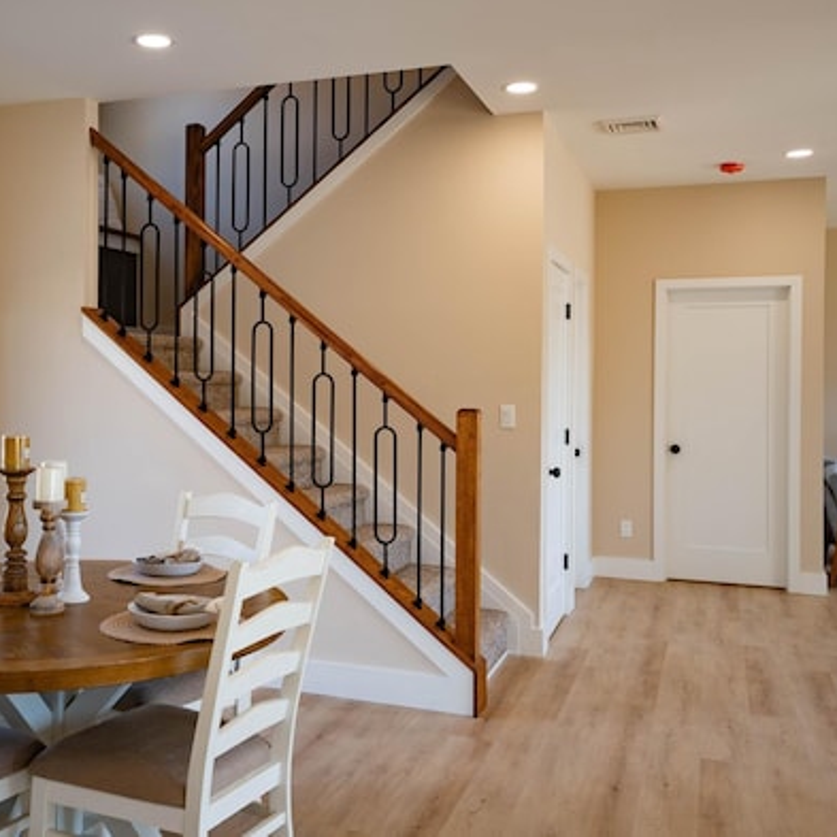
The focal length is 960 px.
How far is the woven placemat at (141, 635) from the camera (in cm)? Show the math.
Opposite edges: (100, 622), (211, 639)
Actual size ~ 25.3 cm
Size in the image = sqrt((211 - 100)**2 + (639 - 622)**2) = 112 px
Distance = focal length * actual size / size in the image = 960 * 25.3 / 112 = 216.9 cm
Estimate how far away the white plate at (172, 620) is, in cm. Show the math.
Opposite edges: (128, 612), (216, 620)
Actual size ~ 20.1 cm
Size in the image = sqrt((216 - 128)**2 + (620 - 612)**2) = 88 px
Distance = focal length * actual size / size in the image = 960 * 20.1 / 88 = 219.3 cm
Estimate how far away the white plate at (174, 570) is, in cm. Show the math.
Opposite edges: (133, 565), (205, 565)
Actual size ~ 20.7 cm
Size in the image = 205 - 133 = 72 px
Distance = focal length * actual size / size in the image = 960 * 20.7 / 72 = 276.0 cm
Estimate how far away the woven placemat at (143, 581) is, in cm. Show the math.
Opposite edges: (106, 575), (225, 577)
Actual size ~ 33.9 cm
Size in the image = sqrt((225 - 106)**2 + (577 - 575)**2) = 119 px
Distance = focal length * actual size / size in the image = 960 * 33.9 / 119 = 273.5 cm
